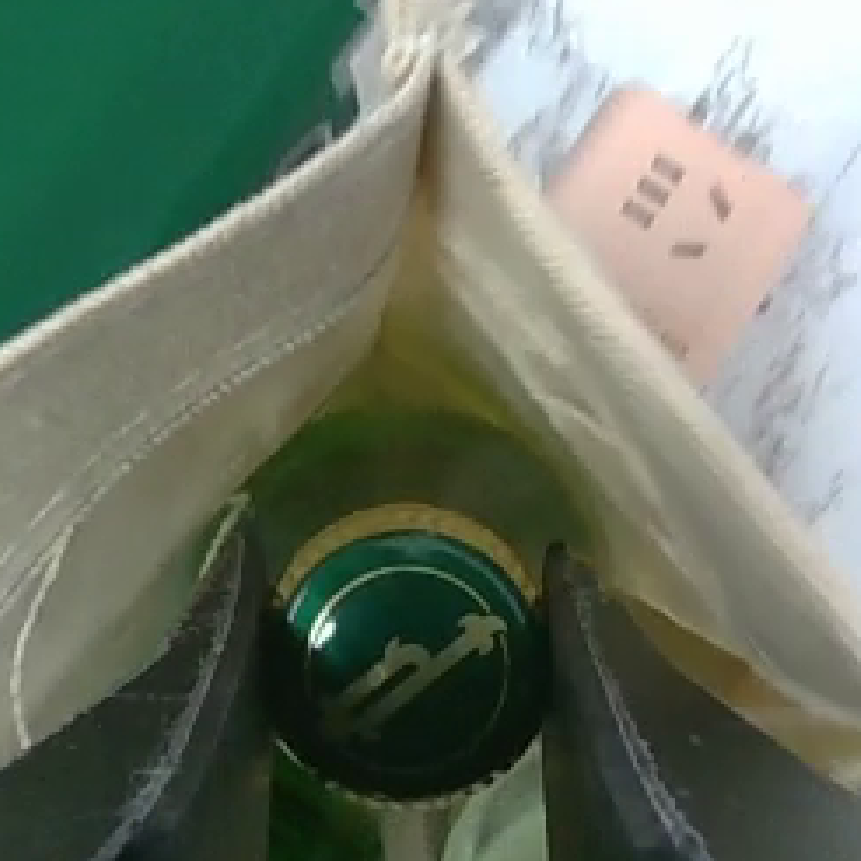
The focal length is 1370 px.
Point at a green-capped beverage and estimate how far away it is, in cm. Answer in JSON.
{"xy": [404, 645], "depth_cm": 12.9}
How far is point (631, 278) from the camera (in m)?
0.316
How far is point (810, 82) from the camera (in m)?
0.380
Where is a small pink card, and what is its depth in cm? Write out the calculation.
Position in the image: (684, 208)
Edge pixels: (565, 164), (767, 297)
Size in the image = √((767 - 565)² + (297 - 164)²) = 242 px
Real size ≈ 5.6 cm
Depth = focal length × real size / size in the image = 1370 × 5.6 / 242 = 31.7 cm
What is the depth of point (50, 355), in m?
0.116
